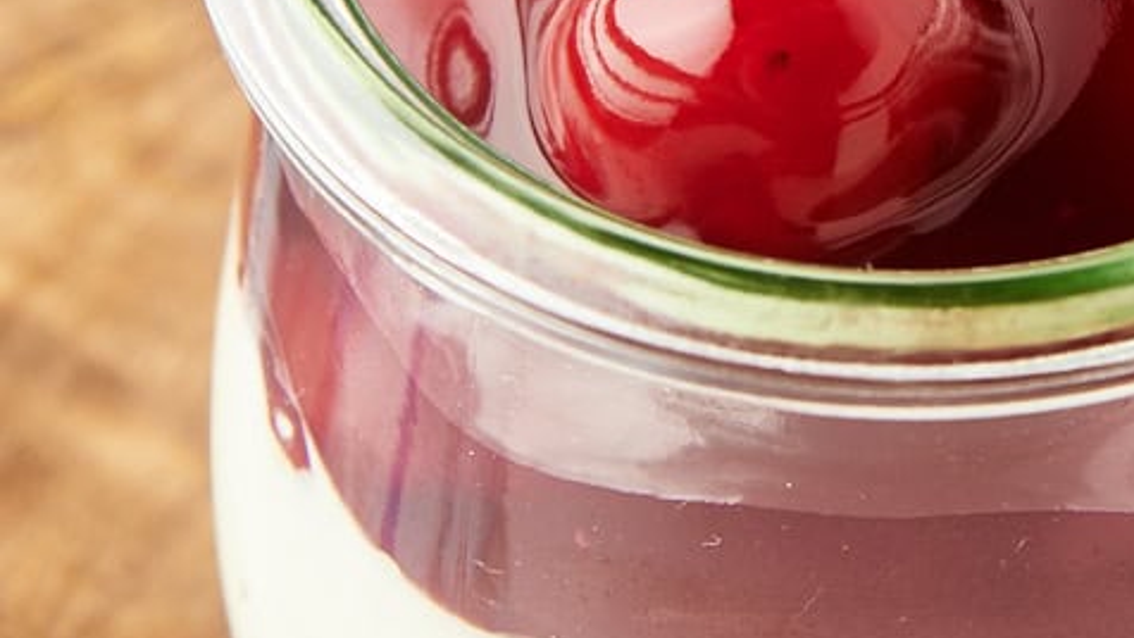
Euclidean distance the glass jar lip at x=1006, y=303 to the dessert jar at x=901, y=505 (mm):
14
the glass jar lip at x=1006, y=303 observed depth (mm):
238
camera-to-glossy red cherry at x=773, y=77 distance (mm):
248
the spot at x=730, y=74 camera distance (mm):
248
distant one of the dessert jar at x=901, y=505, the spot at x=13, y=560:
spot at x=13, y=560
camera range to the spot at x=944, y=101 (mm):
253
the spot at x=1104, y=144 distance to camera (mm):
257
